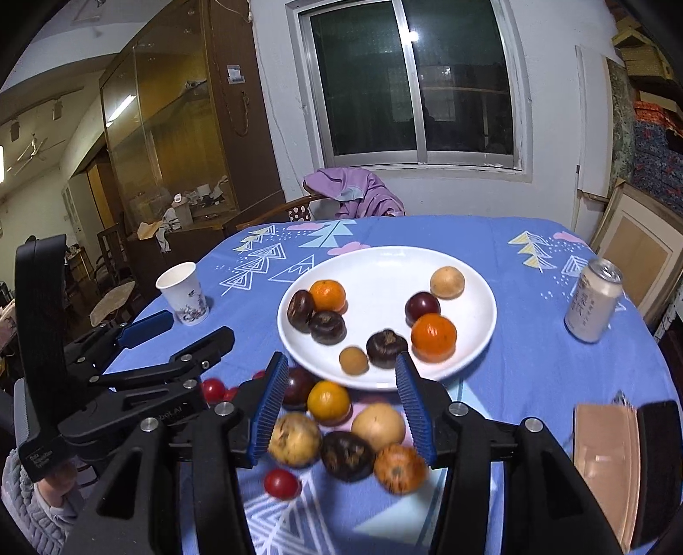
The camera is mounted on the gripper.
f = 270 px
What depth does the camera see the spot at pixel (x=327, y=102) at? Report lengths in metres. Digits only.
1.303
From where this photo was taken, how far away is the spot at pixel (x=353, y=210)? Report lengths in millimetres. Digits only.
1120
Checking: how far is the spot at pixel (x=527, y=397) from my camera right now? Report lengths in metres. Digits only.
0.190
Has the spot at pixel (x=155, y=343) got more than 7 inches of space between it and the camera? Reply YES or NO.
YES
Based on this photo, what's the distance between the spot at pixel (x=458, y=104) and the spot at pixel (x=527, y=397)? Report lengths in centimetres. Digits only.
141.5
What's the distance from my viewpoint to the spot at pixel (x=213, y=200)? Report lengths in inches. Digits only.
56.7
